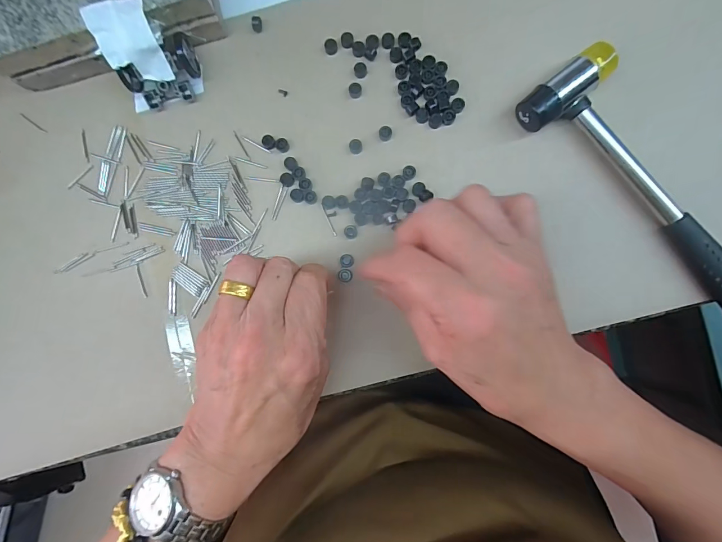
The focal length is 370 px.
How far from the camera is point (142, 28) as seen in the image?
23.1 centimetres

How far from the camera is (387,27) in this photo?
0.257 m

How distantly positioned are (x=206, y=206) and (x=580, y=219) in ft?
0.845

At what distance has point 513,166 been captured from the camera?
9.90 inches

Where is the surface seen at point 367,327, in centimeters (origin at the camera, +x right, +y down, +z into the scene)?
(0.5, 3.9, 25.8)

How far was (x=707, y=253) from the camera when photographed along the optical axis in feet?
0.763

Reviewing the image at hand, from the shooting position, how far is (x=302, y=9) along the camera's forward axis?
0.265 metres

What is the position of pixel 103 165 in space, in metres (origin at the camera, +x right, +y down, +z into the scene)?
(-0.185, -0.076, 0.266)

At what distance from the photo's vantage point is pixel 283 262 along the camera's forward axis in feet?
0.664

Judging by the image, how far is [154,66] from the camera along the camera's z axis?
9.64 inches

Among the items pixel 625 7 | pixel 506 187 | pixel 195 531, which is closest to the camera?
pixel 195 531

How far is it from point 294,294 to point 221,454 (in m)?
0.096

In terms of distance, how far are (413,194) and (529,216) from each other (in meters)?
0.084

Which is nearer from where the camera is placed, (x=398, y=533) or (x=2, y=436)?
(x=398, y=533)

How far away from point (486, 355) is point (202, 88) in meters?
0.259

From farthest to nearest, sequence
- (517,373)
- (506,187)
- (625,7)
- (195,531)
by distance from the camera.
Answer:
(625,7), (506,187), (195,531), (517,373)

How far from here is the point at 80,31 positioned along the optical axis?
0.759 ft

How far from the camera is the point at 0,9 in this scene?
0.763 ft

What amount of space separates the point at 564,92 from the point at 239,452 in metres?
0.286

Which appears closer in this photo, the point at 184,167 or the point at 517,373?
the point at 517,373

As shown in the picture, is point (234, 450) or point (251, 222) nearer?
point (234, 450)

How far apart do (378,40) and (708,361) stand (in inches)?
14.72

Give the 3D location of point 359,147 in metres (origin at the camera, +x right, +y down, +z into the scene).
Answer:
(-0.001, -0.086, 0.257)
